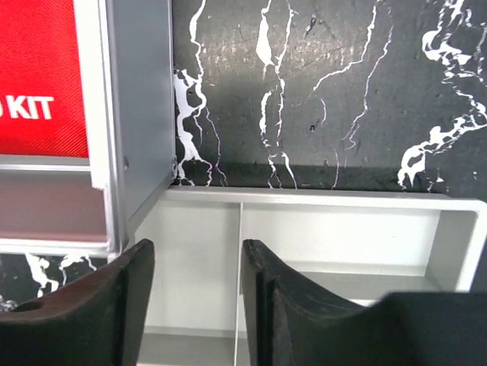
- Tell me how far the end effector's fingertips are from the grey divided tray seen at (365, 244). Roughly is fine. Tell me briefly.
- roughly 0.15m
